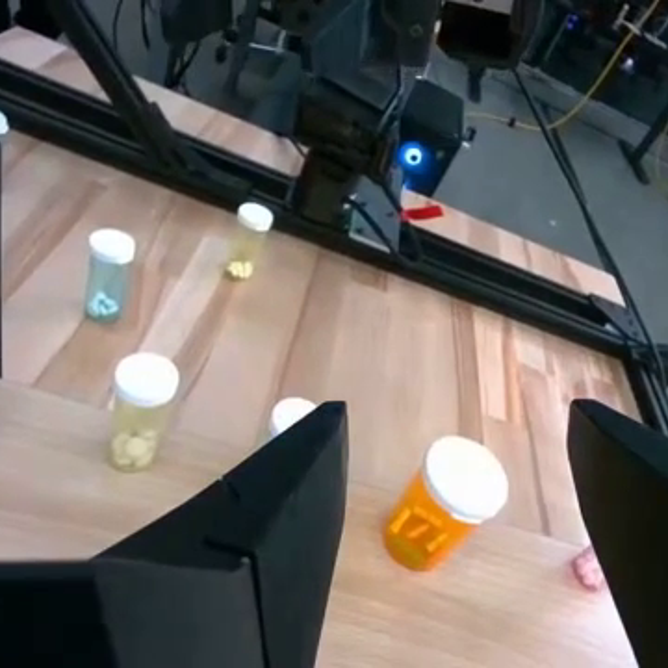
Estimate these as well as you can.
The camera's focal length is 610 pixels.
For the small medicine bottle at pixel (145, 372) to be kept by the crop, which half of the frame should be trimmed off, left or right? Right
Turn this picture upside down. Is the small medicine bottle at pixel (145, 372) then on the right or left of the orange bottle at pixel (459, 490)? Right
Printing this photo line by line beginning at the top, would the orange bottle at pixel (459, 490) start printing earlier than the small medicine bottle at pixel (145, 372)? No
